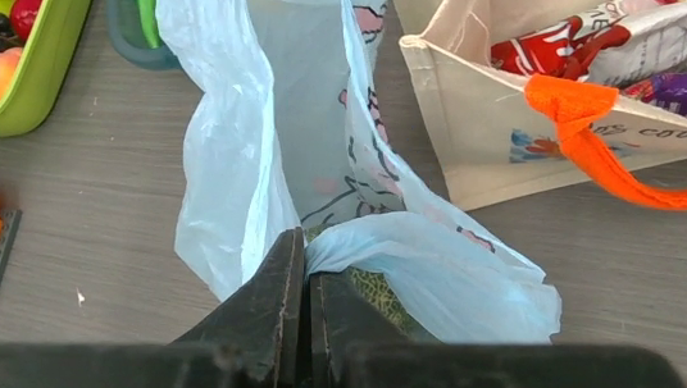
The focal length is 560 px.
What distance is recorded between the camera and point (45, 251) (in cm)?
63.3

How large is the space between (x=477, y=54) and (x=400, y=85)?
0.22 m

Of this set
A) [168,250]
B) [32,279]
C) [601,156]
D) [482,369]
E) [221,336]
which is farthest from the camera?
[32,279]

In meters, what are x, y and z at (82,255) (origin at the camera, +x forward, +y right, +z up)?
(0.613, -0.296, -0.070)

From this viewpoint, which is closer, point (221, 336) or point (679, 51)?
point (221, 336)

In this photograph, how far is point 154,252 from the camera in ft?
1.91

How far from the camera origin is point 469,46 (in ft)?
1.01

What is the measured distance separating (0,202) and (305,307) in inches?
28.42

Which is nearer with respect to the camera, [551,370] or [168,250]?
[551,370]

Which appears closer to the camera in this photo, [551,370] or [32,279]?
[551,370]

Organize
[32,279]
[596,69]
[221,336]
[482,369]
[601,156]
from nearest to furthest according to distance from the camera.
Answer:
1. [482,369]
2. [221,336]
3. [601,156]
4. [596,69]
5. [32,279]

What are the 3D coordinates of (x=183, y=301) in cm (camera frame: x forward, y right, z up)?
(55.2, -16.2, -10.8)

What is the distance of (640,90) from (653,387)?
0.36 m

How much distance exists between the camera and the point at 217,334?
0.08m

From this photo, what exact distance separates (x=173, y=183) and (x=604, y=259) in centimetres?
42.6

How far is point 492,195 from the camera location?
47.5 cm

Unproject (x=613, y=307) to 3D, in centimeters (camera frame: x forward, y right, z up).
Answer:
(42.4, 20.2, -8.6)

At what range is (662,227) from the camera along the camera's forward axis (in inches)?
16.91

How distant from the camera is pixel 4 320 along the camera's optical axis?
62.4 cm

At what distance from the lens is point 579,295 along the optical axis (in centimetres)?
43.5

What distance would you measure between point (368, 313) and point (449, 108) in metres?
0.27

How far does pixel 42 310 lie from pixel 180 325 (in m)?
0.19

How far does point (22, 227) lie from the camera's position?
2.157 ft
